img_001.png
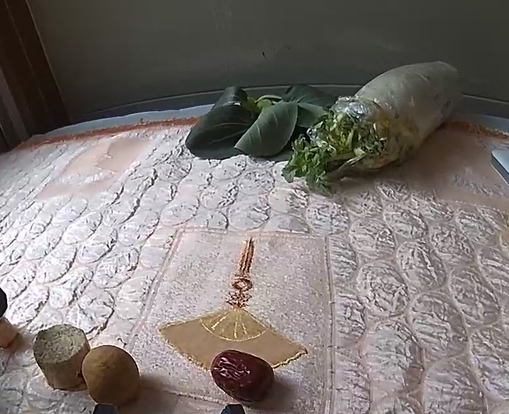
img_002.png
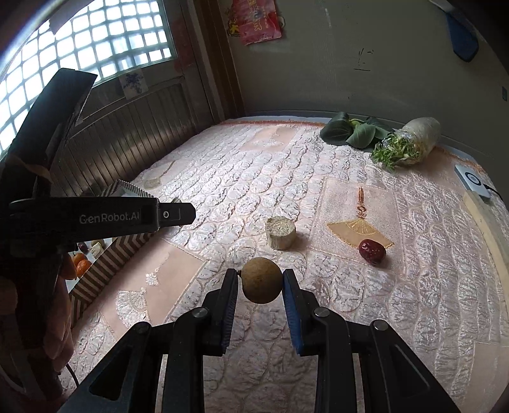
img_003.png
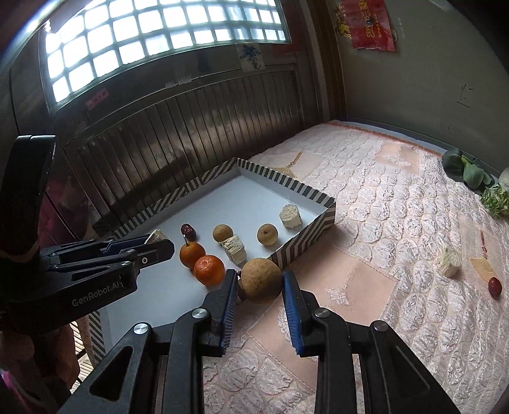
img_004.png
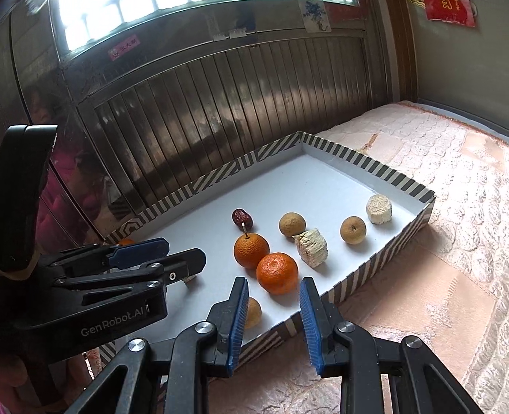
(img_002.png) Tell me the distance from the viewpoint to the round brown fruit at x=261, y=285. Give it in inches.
Estimated at 4.2 in.

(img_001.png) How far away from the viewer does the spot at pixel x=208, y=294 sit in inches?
Approximately 8.8 in.

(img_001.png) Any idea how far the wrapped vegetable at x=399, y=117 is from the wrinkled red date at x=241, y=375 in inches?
It comes to 9.6 in.

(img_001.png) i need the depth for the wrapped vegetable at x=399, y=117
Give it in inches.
The depth is 12.1 in.

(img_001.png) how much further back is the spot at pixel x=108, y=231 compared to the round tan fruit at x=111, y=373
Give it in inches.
It's 5.7 in farther away.

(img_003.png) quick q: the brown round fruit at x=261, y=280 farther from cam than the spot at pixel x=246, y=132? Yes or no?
No.

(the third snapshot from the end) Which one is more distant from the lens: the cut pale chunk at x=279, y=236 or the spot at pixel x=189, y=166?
Probably the spot at pixel x=189, y=166.

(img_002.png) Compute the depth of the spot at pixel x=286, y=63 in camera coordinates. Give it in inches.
Depth: 19.3 in.

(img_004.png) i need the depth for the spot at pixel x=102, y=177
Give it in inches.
It's roughly 11.1 in from the lens.

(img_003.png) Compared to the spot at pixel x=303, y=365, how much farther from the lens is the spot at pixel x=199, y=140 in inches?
Around 10.2 in, I think.

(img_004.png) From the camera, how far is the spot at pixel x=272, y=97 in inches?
Approximately 15.1 in.

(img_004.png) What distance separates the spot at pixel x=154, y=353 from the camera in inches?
The depth is 2.5 in.

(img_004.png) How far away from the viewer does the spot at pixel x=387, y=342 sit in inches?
The depth is 2.4 in.

